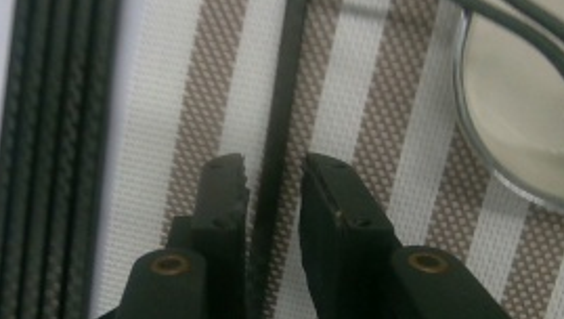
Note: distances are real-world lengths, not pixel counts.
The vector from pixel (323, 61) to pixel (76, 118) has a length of 6 cm.
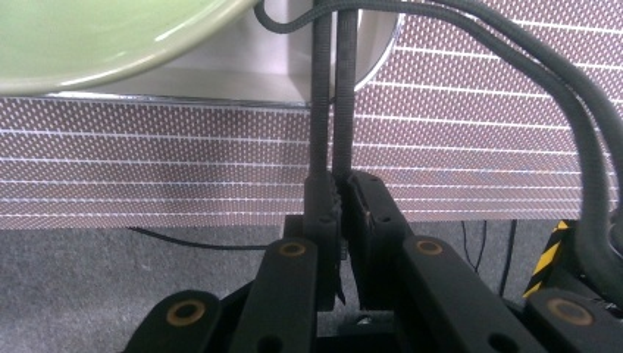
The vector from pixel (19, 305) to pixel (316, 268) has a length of 117 cm.
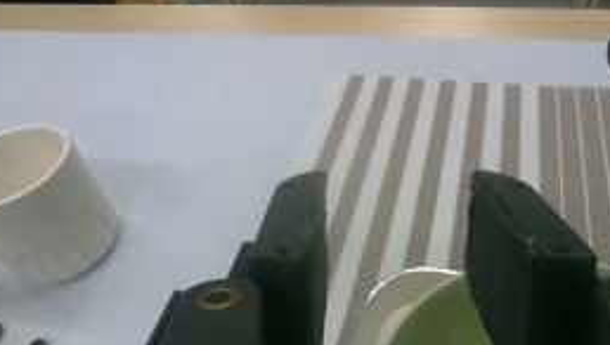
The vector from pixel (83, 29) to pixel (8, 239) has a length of 35 cm.
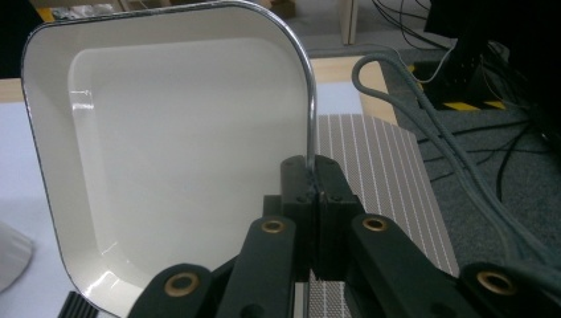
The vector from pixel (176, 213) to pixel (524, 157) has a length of 130 cm.
